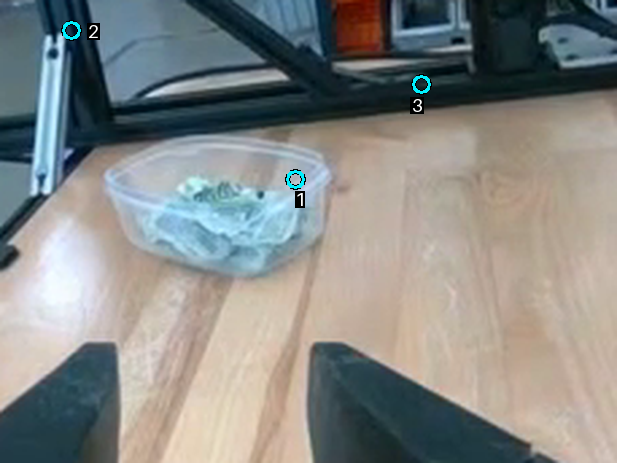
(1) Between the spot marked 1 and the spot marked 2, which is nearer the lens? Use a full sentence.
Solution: Comparing how far the spot marked 2 and the spot marked 1 are from the camera, the nearer is the spot marked 1.
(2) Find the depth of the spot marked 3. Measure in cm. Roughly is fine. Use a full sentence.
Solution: In camera coordinates, the spot marked 3 has a depth of 73 cm.
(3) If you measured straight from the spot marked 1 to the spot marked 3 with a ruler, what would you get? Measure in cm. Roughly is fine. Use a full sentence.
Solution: The real-world distance between the spot marked 1 and the spot marked 3 is approximately 16 cm.
